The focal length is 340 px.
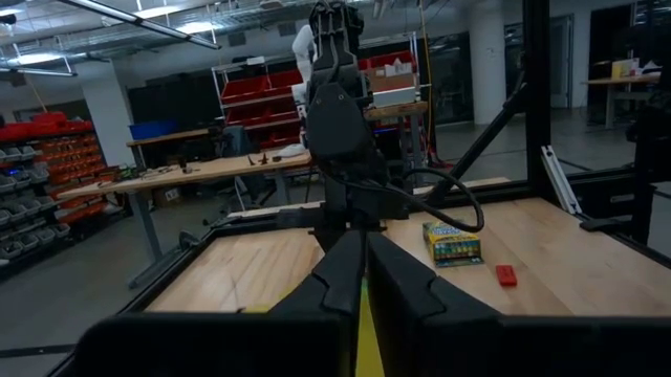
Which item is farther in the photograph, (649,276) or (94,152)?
(94,152)

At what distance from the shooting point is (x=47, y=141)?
4277mm

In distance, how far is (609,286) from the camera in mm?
406

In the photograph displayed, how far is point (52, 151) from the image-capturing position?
4.29m

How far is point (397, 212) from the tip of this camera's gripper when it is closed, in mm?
337

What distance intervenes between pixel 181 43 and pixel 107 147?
2.00 metres

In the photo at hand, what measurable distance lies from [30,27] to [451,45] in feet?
19.39

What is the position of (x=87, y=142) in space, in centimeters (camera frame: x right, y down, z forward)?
(-358.1, -69.8, 480.6)

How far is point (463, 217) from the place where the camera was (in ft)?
2.27

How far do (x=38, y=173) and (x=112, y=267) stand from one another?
1848mm

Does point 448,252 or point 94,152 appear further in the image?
point 94,152

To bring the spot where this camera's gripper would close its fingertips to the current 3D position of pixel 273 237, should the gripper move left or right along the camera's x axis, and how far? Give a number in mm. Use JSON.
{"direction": "left", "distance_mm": 159}

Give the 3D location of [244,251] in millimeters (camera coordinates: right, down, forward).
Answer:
(-199, 129, 724)

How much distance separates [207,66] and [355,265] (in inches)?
230.92

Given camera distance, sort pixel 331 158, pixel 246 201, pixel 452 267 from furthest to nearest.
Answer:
1. pixel 246 201
2. pixel 452 267
3. pixel 331 158

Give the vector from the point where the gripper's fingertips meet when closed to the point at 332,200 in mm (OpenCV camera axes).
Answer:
(-16, -8, 299)

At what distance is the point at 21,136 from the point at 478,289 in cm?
533.8

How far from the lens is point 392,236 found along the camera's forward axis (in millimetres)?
671

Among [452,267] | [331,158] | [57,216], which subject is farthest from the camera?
[57,216]

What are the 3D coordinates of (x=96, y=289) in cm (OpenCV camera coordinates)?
(-199.7, 81.3, 278.5)

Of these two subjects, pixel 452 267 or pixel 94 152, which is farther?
pixel 94 152

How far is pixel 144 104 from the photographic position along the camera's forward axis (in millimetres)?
5107

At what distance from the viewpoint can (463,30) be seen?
4.97 metres

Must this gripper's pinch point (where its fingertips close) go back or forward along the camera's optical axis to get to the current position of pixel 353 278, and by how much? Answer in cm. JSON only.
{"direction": "back", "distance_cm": 3.5}

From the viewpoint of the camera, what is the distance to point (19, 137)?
3952 mm

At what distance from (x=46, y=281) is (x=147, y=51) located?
367.4 centimetres

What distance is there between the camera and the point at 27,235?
12.279 ft
